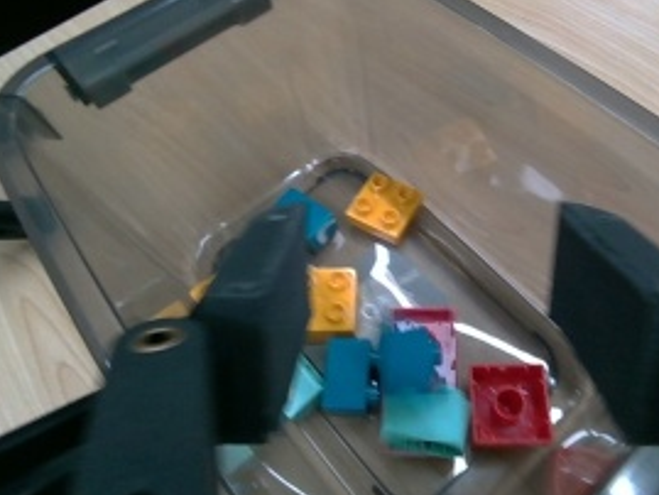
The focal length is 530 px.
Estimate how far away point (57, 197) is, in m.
0.179
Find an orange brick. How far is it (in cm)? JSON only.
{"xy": [385, 207], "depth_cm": 28.5}
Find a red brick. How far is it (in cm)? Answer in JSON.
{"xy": [508, 403], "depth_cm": 22.9}
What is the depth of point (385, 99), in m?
0.284
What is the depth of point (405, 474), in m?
0.229
